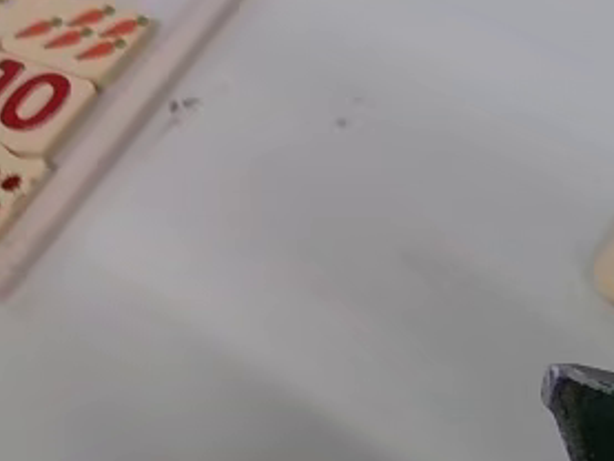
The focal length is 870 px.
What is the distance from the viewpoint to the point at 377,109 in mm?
224

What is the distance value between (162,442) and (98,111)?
0.10 m

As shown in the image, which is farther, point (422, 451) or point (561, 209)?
point (561, 209)

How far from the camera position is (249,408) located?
0.17 metres

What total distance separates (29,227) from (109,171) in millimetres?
24

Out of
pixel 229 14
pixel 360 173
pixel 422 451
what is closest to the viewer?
pixel 422 451

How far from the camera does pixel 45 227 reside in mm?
201

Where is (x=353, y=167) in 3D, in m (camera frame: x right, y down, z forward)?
(0.011, -0.015, 0.211)

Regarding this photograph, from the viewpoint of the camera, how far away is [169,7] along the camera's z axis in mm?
253

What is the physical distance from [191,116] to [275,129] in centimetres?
2.2

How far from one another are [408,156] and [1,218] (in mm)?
98

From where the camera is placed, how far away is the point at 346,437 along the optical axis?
0.539 ft

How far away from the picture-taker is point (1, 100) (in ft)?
0.75

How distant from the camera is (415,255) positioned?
0.19 metres

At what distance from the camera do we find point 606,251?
0.19 metres

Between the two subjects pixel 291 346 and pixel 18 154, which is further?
pixel 18 154

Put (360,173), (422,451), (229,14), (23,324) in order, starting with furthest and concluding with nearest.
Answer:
(229,14)
(360,173)
(23,324)
(422,451)

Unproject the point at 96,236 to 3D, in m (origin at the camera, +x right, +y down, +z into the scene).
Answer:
(-0.048, 0.001, 0.199)

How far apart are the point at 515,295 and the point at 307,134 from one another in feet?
0.22

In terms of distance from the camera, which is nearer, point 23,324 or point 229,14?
point 23,324

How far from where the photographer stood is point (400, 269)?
0.627ft

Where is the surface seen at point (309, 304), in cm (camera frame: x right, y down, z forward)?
(0.1, 1.6, 18.6)
